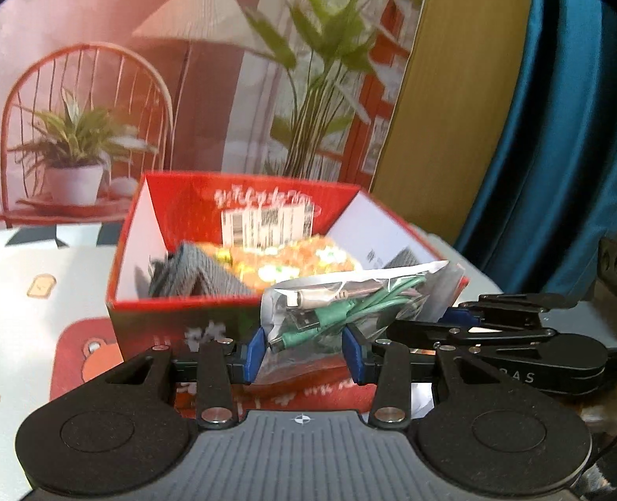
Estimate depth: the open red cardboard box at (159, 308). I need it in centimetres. 14.4
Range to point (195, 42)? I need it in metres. 0.436
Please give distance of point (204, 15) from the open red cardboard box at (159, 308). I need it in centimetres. 57.1
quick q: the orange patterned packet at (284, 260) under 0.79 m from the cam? Yes
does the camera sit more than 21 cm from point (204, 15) Yes
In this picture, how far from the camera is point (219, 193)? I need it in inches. 14.1
